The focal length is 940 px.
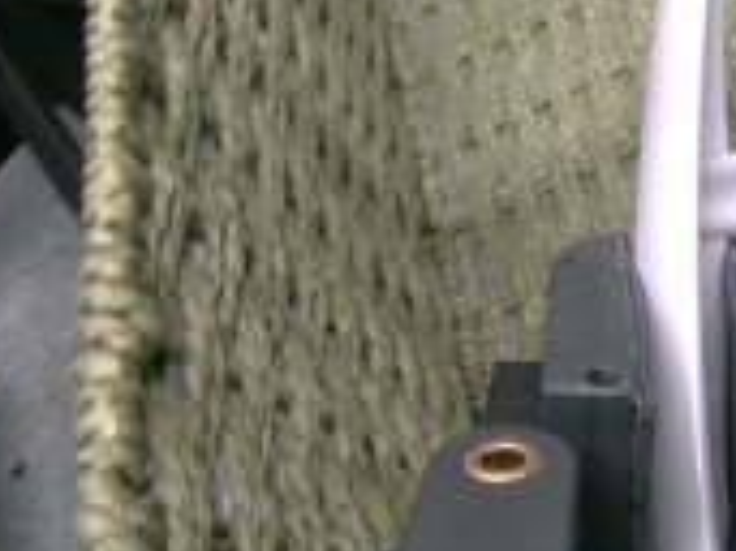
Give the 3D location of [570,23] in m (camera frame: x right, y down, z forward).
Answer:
(0.057, -0.071, 0.257)

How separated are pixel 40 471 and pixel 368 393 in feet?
3.704

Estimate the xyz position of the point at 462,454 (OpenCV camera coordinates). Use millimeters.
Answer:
(8, 14, 73)

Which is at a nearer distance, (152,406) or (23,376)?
(152,406)

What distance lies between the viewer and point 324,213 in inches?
7.75

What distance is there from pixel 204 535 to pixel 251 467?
16 mm

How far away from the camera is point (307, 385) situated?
0.525 ft

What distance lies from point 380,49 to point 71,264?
113.9 centimetres

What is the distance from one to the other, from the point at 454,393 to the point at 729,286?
0.124 m

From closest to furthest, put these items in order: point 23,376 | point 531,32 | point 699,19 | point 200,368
1. point 699,19
2. point 200,368
3. point 531,32
4. point 23,376

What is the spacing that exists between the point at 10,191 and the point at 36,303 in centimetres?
18.4

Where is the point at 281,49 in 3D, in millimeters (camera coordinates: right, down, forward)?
(-18, -50, 215)

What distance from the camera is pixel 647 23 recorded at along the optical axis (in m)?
0.241

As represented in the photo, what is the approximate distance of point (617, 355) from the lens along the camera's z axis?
0.080 m

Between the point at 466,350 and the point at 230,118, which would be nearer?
the point at 230,118

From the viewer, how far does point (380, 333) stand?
0.193 meters

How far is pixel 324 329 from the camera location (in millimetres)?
175

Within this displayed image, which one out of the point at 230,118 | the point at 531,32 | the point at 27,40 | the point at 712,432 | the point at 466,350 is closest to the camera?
the point at 712,432

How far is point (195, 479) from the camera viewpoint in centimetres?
12.7

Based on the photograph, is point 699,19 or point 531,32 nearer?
point 699,19

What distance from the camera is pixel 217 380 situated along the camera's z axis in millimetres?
139

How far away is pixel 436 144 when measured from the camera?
26.5 cm

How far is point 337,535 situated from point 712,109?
0.282ft
